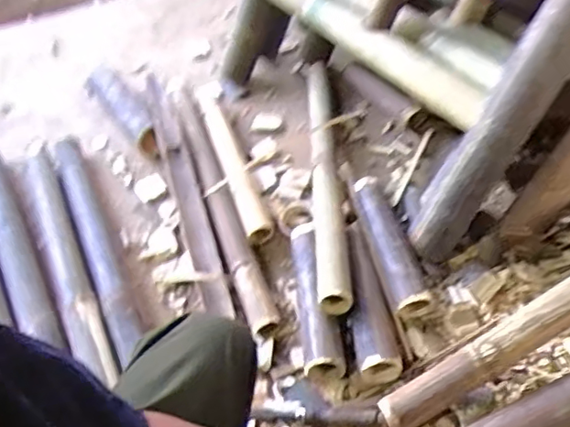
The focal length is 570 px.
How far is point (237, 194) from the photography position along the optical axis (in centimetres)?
108.5

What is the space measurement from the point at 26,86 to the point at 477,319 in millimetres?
1151

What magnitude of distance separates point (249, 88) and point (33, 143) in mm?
485

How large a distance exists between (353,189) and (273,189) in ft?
0.54

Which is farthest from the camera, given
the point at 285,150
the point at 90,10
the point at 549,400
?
the point at 90,10

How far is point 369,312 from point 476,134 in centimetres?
30.2

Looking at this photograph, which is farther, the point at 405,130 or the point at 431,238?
the point at 405,130

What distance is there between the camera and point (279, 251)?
3.247ft

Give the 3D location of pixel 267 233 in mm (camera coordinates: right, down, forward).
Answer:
(-31, 34, 973)

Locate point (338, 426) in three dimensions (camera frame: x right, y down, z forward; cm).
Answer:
(7.2, 28.6, 76.4)

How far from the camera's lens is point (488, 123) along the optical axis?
2.669 ft

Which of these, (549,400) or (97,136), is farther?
(97,136)

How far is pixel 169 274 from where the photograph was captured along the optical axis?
959 mm

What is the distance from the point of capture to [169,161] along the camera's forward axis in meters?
1.07

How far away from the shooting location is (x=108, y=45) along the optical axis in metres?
1.38

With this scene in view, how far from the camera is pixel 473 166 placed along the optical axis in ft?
2.78

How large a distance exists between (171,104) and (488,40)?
0.63 metres

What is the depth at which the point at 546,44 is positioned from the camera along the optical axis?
2.451 feet

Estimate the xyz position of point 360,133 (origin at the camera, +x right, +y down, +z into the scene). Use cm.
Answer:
(15.4, -16.3, 115.8)

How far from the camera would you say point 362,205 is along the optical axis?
0.98 m

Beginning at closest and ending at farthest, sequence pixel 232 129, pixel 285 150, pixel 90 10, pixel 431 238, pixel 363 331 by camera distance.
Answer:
1. pixel 363 331
2. pixel 431 238
3. pixel 285 150
4. pixel 232 129
5. pixel 90 10

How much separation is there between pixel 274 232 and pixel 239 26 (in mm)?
591

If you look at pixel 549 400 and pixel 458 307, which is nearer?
pixel 549 400
